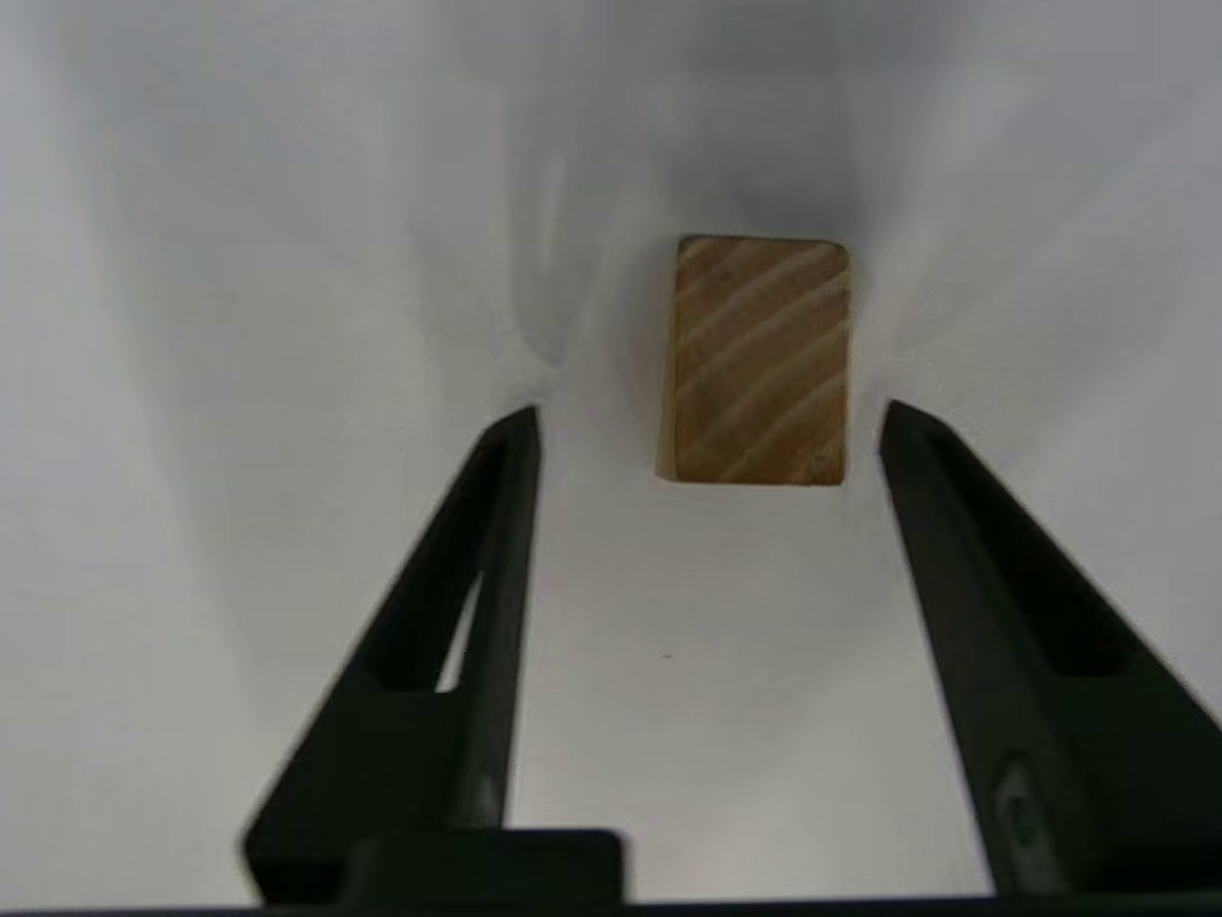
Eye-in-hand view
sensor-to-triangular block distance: 0.11 meters.
